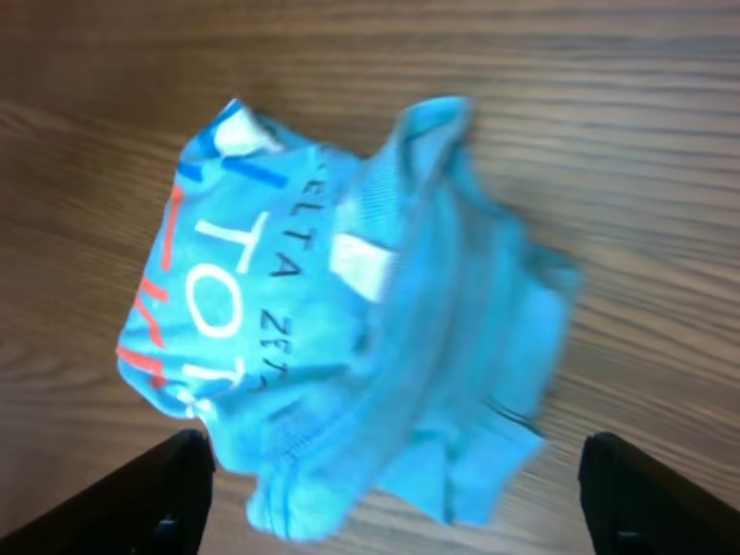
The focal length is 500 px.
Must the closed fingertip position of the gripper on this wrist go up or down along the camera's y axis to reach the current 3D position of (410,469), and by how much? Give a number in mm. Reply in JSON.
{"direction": "down", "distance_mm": 64}

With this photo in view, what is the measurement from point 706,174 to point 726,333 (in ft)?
0.253

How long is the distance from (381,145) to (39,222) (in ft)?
0.791

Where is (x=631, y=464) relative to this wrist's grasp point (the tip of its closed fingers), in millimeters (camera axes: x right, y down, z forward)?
(36, -6, -20)

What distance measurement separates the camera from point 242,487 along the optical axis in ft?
1.046

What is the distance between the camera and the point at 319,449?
20.6 centimetres

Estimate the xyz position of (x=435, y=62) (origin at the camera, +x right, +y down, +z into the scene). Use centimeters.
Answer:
(3.4, -11.2, 25.8)

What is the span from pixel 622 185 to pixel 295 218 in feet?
0.524

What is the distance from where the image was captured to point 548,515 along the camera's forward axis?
0.871 feet

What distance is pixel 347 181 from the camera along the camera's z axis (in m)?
0.240

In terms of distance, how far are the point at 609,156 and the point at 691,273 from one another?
0.069 metres

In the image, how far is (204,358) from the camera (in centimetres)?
25.5

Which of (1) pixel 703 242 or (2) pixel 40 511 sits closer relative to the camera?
(1) pixel 703 242

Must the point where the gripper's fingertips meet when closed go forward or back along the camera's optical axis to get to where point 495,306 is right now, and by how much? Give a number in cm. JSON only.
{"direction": "forward", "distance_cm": 12.0}

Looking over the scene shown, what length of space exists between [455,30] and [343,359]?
17.6cm

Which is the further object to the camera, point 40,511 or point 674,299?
point 40,511

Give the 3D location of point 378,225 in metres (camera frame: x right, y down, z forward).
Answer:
(0.004, -0.021, 0.205)

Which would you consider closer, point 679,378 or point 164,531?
point 164,531

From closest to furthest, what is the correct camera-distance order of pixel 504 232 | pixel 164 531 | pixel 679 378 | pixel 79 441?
1. pixel 164 531
2. pixel 504 232
3. pixel 679 378
4. pixel 79 441

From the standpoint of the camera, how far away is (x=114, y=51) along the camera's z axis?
313mm

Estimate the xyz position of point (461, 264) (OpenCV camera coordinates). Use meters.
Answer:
(0.038, -0.005, 0.203)

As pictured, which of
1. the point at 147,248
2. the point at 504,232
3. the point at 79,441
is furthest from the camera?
the point at 79,441

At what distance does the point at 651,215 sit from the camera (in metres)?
0.236

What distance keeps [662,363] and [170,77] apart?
0.317 m

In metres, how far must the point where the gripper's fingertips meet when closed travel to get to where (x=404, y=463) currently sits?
0.173

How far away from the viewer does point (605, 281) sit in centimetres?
24.5

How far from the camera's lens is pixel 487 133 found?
0.833 ft
